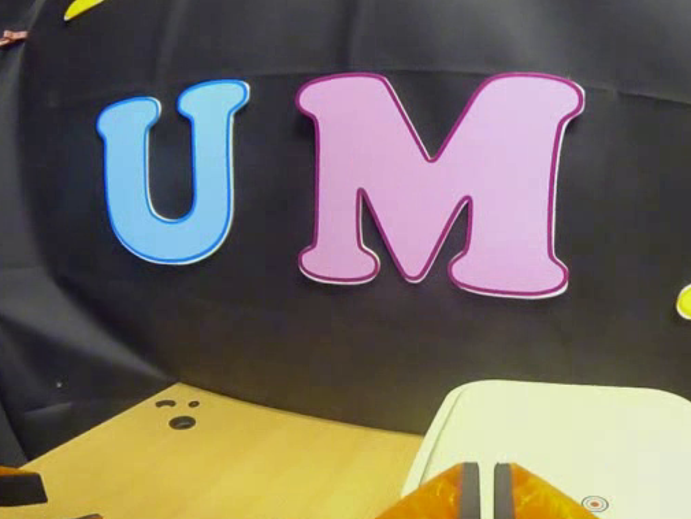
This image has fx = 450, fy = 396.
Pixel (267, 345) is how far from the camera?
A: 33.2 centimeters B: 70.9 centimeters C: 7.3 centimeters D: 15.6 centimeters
B
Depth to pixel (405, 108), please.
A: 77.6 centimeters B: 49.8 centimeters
B
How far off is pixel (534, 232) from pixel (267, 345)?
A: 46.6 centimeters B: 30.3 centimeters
A
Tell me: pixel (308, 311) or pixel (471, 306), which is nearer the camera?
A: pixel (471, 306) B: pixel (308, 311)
A
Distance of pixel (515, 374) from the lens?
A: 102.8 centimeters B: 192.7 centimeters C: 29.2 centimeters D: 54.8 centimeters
D
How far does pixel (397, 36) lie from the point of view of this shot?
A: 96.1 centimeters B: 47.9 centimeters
B
